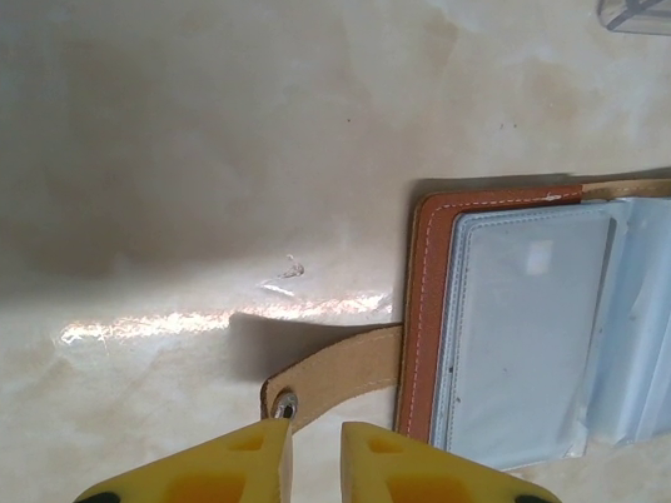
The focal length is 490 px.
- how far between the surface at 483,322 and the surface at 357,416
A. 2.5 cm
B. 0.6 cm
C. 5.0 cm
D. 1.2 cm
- C
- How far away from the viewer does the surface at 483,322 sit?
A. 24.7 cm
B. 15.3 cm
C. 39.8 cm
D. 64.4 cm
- B
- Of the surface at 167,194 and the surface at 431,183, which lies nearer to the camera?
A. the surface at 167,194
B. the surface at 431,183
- A
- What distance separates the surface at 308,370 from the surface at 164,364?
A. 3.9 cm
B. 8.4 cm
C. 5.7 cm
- A
